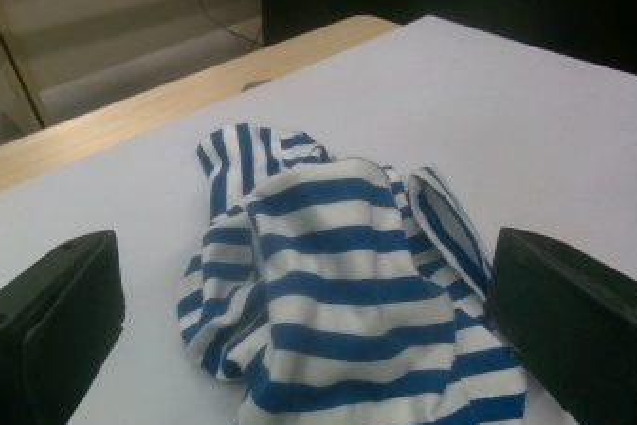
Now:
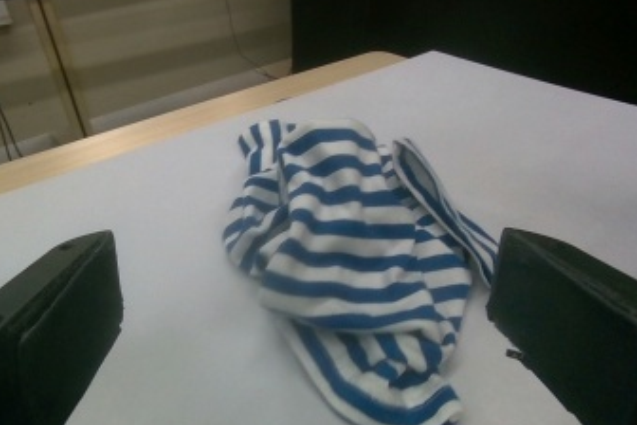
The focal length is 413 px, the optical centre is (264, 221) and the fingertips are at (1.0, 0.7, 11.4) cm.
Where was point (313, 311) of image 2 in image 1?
out of view
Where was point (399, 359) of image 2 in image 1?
out of view
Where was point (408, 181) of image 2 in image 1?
[431, 230]
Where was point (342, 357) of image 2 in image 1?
out of view
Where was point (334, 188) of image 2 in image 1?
[337, 278]
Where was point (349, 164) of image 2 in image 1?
[360, 240]
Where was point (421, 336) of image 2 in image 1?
out of view
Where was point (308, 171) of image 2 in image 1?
[295, 248]
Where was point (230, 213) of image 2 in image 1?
[186, 279]
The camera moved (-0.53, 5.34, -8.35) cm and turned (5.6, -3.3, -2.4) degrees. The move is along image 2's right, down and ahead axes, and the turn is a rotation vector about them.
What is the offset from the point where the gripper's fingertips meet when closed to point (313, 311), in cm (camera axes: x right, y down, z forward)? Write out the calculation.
Same point in image 1: out of view, so can't triangulate
Depth by eye ~ 20.4 cm
Right of the camera = (x - centre x) * depth / focal length = (313 - 264) * 20.4 / 413 = 2.4 cm
Down from the camera = (y - centre y) * depth / focal length = (311 - 221) * 20.4 / 413 = 4.4 cm
Offset = (right, down, depth) - fingertips = (2.4, 4.4, 20.4) - (1.0, 0.7, 11.4) = (1.4, 3.7, 9.0) cm
If I closed now, would that point be between the fingertips? no
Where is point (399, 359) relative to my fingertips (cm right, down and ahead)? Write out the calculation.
Same point in image 1: out of view, so can't triangulate
Depth by eye ~ 19.7 cm
Right of the camera = (x - centre x) * depth / focal length = (399 - 264) * 19.7 / 413 = 6.4 cm
Down from the camera = (y - centre y) * depth / focal length = (359 - 221) * 19.7 / 413 = 6.6 cm
Offset = (right, down, depth) - fingertips = (6.4, 6.6, 19.7) - (1.0, 0.7, 11.4) = (5.4, 5.9, 8.3) cm
If I closed now, would that point be between the fingertips? no
